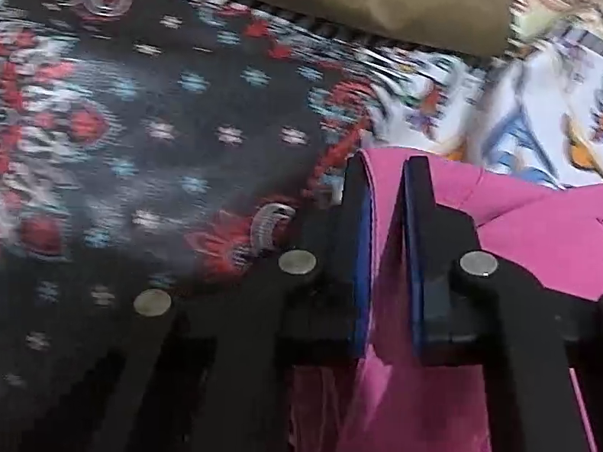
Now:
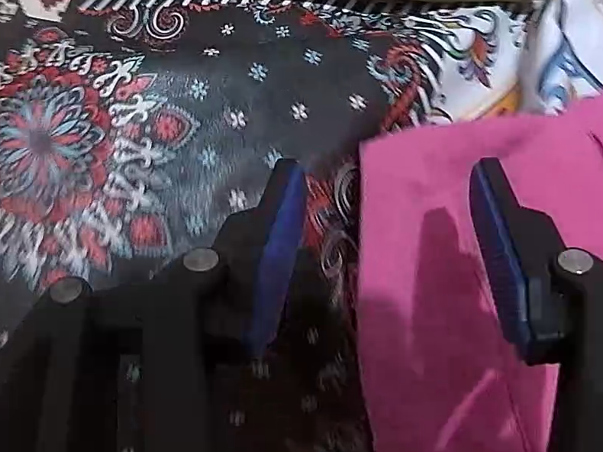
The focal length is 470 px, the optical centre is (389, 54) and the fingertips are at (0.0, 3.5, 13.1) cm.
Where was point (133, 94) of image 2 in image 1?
[53, 78]
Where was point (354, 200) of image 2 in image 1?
[280, 243]
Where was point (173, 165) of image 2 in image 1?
[83, 167]
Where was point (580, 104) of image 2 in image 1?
[525, 175]
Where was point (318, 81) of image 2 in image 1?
[254, 105]
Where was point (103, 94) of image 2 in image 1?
[22, 71]
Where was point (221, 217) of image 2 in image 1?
[125, 237]
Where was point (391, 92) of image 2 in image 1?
[330, 130]
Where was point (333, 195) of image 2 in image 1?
[254, 234]
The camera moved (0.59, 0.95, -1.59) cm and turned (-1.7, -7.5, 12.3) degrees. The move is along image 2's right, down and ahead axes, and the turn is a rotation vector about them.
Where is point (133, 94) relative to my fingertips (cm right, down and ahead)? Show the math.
Same point in image 1: (53, 78)
Lens distortion: too large to triangulate
Depth by eye ≈ 14.1 cm
Right of the camera ≈ -8.6 cm
Down from the camera ≈ 1.4 cm
From the fingertips = (right, down, depth) - fingertips = (-8.6, 1.4, 14.1) - (0.0, 3.5, 13.1) = (-8.6, -2.1, 1.0) cm
Between the fingers? no
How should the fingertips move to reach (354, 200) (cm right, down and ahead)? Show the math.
Same point in image 1: (280, 243)
Lens distortion: too large to triangulate
Depth by eye ≈ 16.2 cm
Right of the camera ≈ -1.2 cm
Down from the camera ≈ 5.2 cm
From the fingertips = (right, down, depth) - fingertips = (-1.2, 5.2, 16.2) - (0.0, 3.5, 13.1) = (-1.2, 1.7, 3.1) cm
Between the fingers? no
